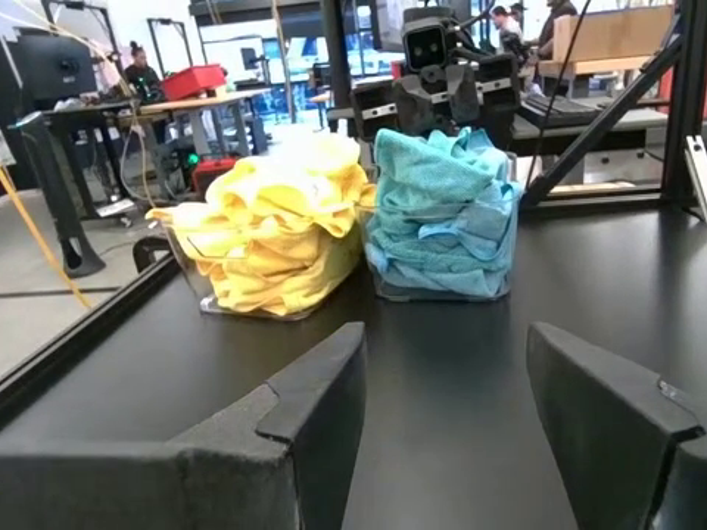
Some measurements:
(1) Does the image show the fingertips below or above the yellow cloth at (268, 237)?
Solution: below
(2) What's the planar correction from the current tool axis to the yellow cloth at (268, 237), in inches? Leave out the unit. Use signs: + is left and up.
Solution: 5.6, -2.8
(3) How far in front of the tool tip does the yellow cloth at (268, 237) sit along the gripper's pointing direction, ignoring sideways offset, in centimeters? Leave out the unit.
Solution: 34.4
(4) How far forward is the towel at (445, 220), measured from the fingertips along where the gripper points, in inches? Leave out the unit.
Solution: 13.6
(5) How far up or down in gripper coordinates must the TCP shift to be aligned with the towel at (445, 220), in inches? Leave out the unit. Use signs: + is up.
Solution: -2.2
